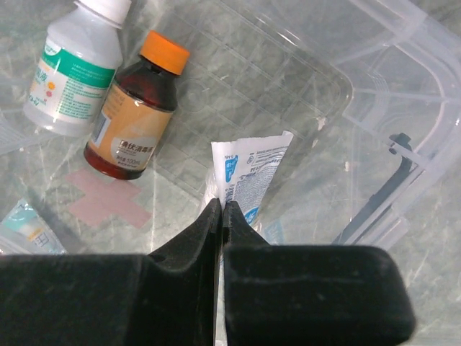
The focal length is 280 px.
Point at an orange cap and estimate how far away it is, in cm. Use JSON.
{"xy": [160, 50], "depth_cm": 17.3}
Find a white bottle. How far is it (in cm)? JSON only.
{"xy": [81, 60], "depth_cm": 17.6}
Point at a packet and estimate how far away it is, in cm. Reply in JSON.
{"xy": [23, 228], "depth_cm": 25.8}
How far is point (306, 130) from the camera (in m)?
0.213
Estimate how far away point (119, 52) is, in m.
0.197
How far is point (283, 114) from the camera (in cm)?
21.2
